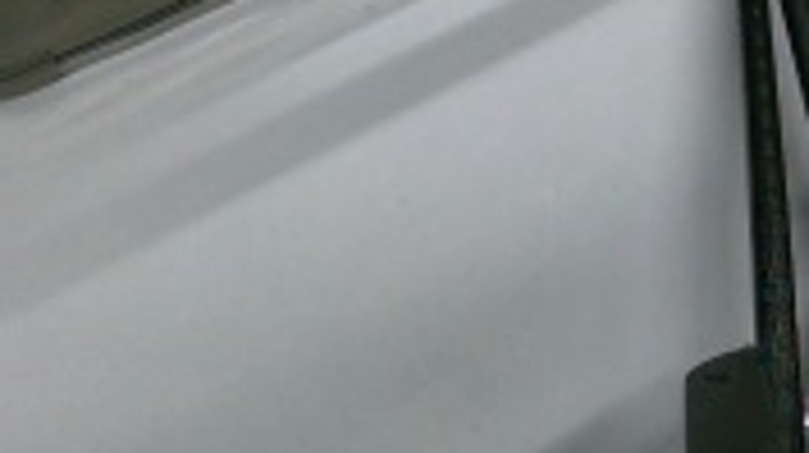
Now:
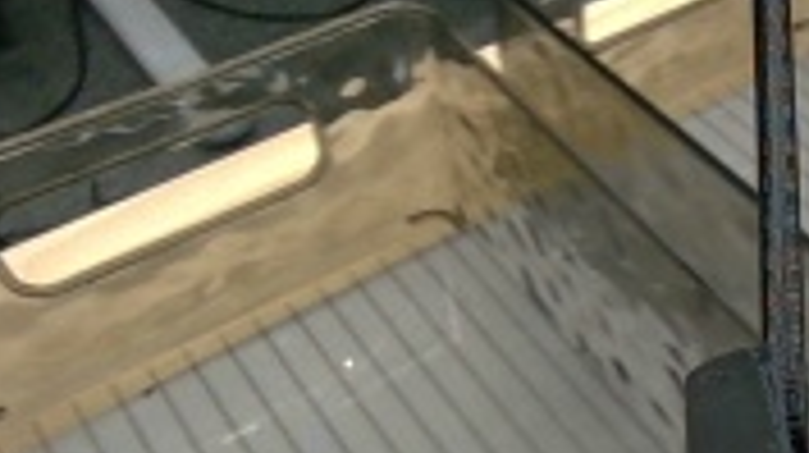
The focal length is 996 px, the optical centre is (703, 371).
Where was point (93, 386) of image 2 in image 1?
out of view
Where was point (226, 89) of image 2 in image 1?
out of view
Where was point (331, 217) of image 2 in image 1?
out of view
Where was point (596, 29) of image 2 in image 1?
out of view
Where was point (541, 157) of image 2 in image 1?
out of view
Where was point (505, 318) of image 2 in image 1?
out of view
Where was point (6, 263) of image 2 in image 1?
out of view
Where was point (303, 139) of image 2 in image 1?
out of view
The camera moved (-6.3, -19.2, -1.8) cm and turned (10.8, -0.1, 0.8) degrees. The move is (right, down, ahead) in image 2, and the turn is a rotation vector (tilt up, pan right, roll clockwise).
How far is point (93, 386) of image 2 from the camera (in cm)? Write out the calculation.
In image 1: out of view, so can't triangulate
Depth ≈ 27.0 cm
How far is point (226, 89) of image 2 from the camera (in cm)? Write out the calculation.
In image 1: out of view, so can't triangulate
Depth ≈ 24.5 cm
